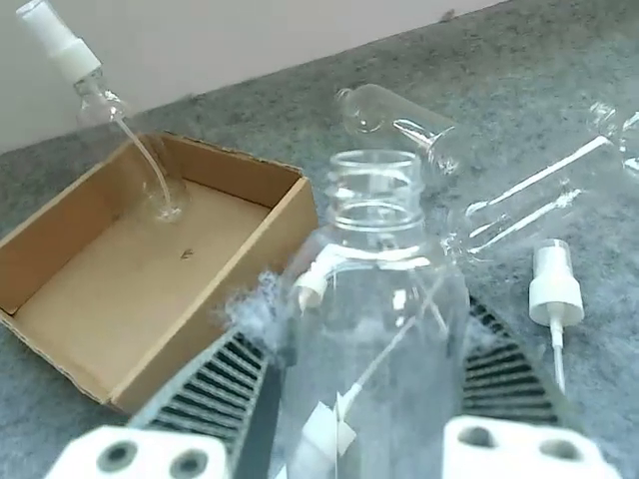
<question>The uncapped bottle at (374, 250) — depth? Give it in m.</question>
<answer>I'd estimate 0.103 meters.</answer>
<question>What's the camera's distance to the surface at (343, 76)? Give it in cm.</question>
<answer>Estimated at 40.7 centimeters.</answer>
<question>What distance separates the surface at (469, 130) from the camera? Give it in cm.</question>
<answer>Depth: 32.5 centimeters.</answer>
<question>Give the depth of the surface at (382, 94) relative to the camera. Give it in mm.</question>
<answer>The depth is 327 millimeters.</answer>
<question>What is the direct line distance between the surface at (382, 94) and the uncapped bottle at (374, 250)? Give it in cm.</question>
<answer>Close to 25.0 centimeters.</answer>
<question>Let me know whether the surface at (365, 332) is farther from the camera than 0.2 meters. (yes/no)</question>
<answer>no</answer>
